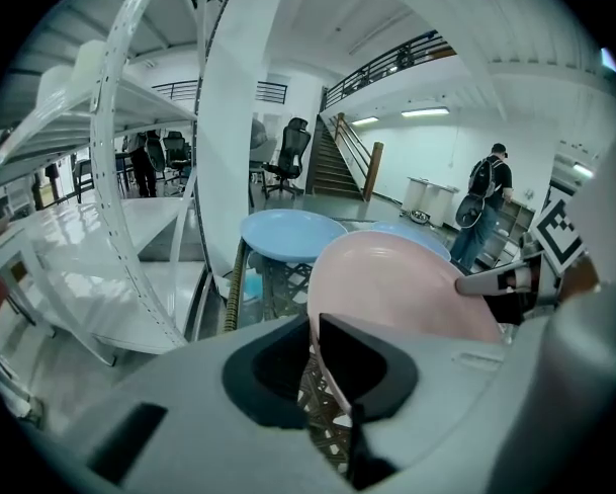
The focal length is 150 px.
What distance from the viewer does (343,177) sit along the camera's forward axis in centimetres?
329.6

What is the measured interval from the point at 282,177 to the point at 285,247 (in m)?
2.134

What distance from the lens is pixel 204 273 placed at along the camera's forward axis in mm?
872

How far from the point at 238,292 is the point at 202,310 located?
2.366 feet

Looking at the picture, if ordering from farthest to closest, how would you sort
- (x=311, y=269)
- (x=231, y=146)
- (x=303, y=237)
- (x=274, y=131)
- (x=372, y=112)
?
(x=274, y=131) → (x=372, y=112) → (x=231, y=146) → (x=303, y=237) → (x=311, y=269)

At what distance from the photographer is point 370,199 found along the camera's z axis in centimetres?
336.5

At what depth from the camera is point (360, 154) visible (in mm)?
3119

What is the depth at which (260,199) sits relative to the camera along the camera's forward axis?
1.966 m

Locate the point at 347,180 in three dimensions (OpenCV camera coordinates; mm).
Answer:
(919, -1547, 3297)

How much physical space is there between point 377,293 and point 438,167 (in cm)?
401.0

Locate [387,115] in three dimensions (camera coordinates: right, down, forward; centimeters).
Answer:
(236.4, -387.3, 328.3)

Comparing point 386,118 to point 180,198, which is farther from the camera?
point 386,118

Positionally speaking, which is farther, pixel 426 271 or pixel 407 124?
pixel 407 124

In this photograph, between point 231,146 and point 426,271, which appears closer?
point 426,271

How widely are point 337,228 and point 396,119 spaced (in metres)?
5.043

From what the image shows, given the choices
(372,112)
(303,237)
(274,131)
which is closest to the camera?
(303,237)

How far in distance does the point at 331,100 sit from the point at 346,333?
6.972 m

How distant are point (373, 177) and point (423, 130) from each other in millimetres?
1944

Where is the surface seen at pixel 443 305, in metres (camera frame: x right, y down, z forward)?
(0.156, 0.070, 0.136)

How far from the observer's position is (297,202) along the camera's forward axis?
2106 millimetres

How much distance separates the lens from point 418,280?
0.154 m

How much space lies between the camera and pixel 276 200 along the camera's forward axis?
80.37 inches

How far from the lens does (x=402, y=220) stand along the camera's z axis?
231.3cm
